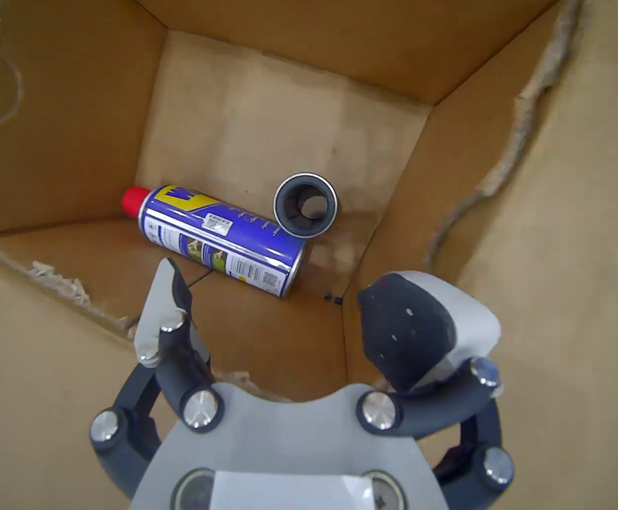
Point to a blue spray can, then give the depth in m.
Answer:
(218, 238), 0.206 m

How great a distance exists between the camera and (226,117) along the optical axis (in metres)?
0.238

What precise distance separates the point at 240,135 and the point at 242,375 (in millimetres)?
228

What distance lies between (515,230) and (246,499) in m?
0.118

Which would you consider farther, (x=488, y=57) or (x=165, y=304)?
(x=488, y=57)

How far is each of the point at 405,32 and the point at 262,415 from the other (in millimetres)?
208

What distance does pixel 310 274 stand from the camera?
0.869ft

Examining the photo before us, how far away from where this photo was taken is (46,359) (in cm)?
10.9

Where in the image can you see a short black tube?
(306,205)

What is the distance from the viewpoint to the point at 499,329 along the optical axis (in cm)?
7.7

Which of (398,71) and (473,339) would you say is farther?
(398,71)

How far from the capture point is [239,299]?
0.209m

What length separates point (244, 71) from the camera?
0.223 m

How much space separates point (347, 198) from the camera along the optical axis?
24.3 cm

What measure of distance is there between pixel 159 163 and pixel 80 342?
215 millimetres

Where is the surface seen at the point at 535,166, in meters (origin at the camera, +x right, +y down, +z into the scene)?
(0.085, -0.033, 0.084)

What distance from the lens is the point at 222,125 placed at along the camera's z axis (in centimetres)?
24.1

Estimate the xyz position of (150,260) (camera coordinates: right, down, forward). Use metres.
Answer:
(-0.148, 0.005, 0.208)

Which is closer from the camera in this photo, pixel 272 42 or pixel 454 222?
pixel 454 222
